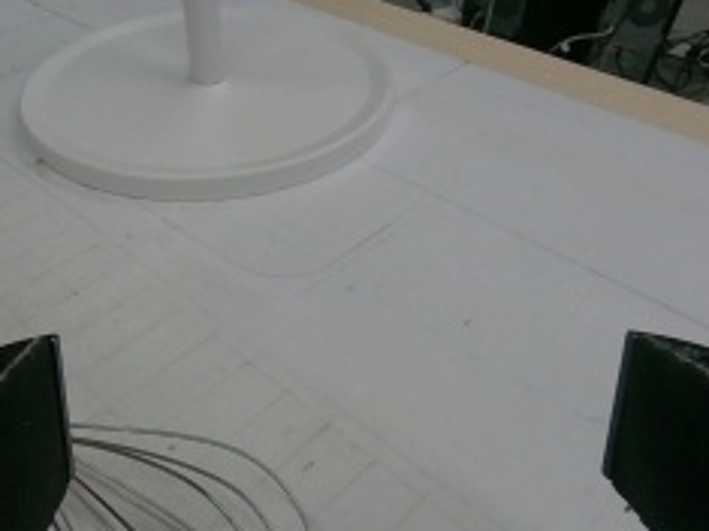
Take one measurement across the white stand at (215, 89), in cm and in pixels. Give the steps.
Physical size ≈ 20.3 cm
Opposite edges: (25, 89), (390, 89)
Apparent size = 390 − 25 = 365 px
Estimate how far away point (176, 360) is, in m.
0.24
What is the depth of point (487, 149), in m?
0.33
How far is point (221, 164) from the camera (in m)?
0.30
